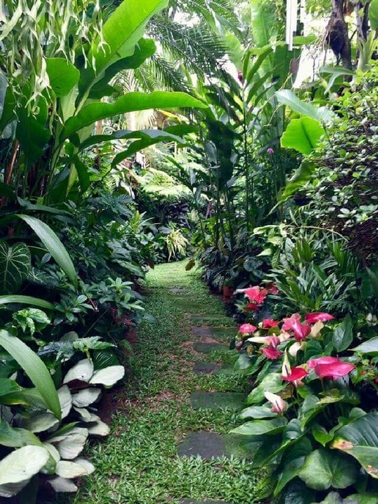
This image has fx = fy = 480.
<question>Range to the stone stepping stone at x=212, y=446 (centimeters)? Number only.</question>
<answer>236.1</answer>
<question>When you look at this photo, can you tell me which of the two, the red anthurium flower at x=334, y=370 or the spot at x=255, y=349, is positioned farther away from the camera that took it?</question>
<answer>spot at x=255, y=349</answer>
